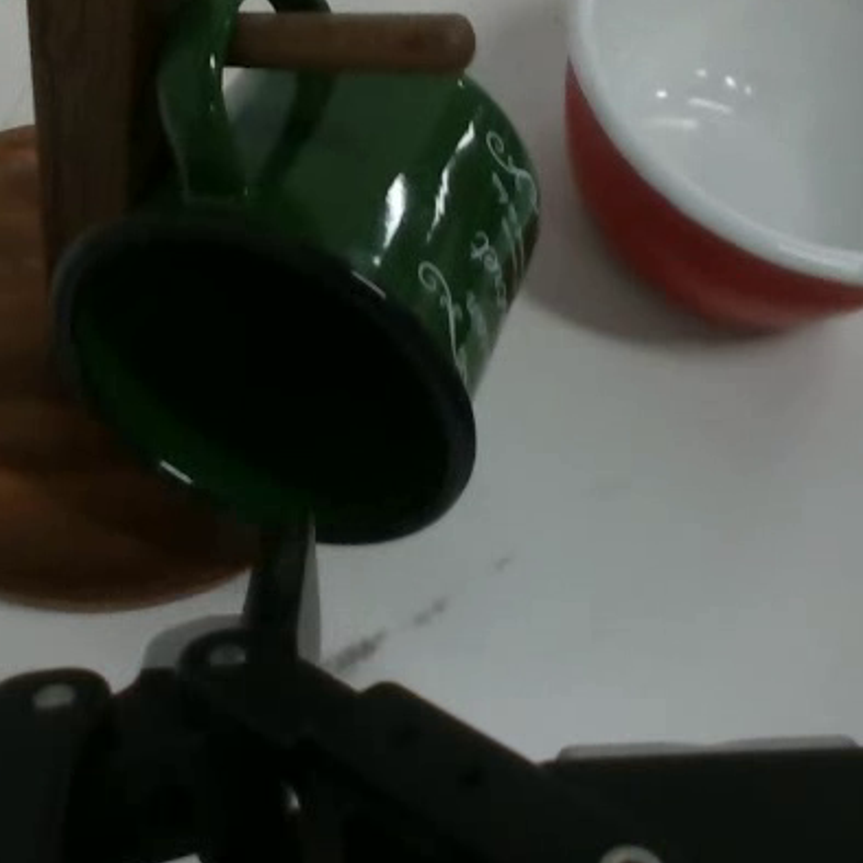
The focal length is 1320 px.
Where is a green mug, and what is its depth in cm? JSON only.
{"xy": [281, 329], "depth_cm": 32.4}
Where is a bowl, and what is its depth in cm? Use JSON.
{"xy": [807, 130], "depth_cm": 44.6}
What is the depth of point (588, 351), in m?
0.400
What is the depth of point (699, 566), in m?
0.372
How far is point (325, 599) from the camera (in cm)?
34.2
